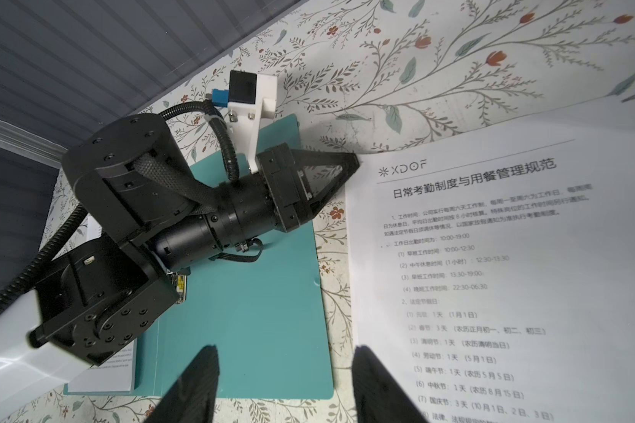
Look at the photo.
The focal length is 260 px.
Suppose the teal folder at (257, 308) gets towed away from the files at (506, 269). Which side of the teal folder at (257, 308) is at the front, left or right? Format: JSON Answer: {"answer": "left"}
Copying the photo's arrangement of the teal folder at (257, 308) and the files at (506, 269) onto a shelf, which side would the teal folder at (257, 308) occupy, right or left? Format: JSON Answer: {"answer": "left"}
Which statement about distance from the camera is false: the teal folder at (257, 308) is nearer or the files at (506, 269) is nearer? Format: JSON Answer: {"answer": "the teal folder is nearer"}
